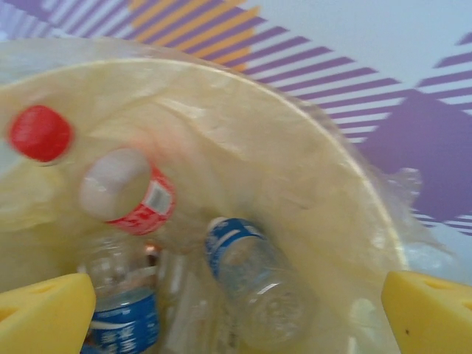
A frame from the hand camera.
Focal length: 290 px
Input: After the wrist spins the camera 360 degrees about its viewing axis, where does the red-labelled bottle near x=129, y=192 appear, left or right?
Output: left
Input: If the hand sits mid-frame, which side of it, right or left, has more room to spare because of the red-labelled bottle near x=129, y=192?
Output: right
